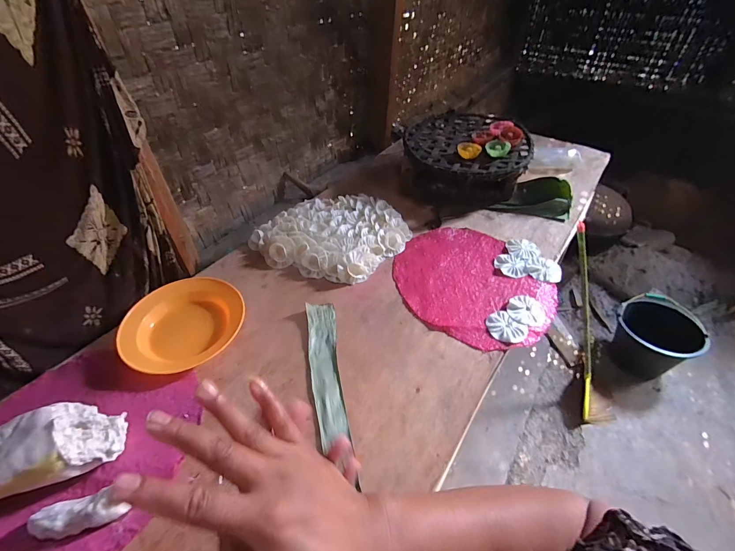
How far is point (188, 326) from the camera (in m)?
0.655
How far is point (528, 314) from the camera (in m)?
0.713
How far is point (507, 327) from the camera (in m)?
0.683
